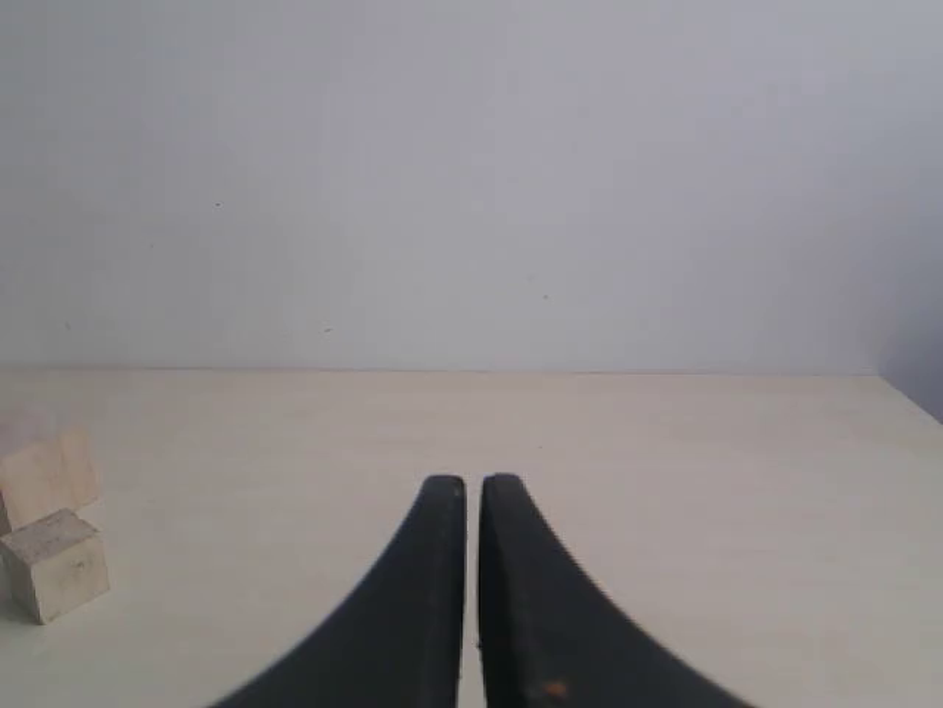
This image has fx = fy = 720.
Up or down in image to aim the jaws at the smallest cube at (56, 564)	down
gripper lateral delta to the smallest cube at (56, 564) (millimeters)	left by 221
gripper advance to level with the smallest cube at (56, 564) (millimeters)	229
